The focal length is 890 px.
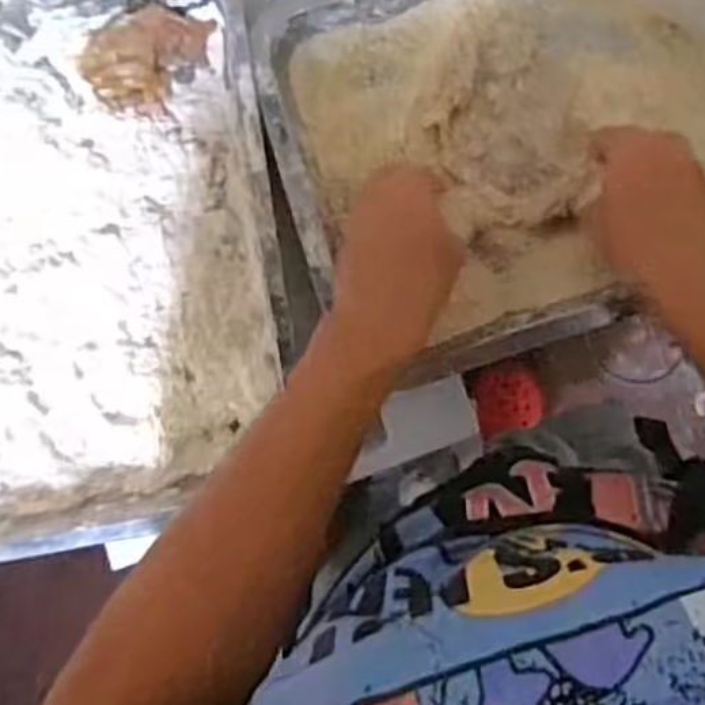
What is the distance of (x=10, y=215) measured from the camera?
2.027 ft

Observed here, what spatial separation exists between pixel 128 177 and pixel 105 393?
0.142m

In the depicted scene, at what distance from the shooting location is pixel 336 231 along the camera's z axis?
0.575 meters

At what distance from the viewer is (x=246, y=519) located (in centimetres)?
44.7

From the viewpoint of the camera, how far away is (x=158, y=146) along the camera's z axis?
1.966 feet

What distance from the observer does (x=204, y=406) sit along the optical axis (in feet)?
2.027

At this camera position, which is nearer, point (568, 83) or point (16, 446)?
point (568, 83)

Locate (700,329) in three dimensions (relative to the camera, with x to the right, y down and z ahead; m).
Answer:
(0.187, -0.012, 0.465)

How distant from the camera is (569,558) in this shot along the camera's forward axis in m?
0.345

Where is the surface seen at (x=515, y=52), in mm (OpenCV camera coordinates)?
(109, -203, 568)

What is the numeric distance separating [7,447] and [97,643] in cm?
23.2

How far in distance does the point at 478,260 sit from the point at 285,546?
24.2 centimetres

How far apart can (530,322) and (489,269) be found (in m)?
0.056

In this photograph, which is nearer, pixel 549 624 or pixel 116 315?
pixel 549 624

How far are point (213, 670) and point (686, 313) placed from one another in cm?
28.6

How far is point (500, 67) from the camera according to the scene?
55.6cm

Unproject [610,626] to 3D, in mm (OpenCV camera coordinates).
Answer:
(87, 89, 309)

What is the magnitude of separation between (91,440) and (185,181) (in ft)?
0.589

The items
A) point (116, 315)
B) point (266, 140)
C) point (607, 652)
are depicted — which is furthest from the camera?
point (116, 315)

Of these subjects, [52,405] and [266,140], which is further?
[52,405]

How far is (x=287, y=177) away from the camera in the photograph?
0.559 metres

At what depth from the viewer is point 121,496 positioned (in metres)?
0.616

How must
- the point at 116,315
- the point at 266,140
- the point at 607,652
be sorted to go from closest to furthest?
the point at 607,652 < the point at 266,140 < the point at 116,315
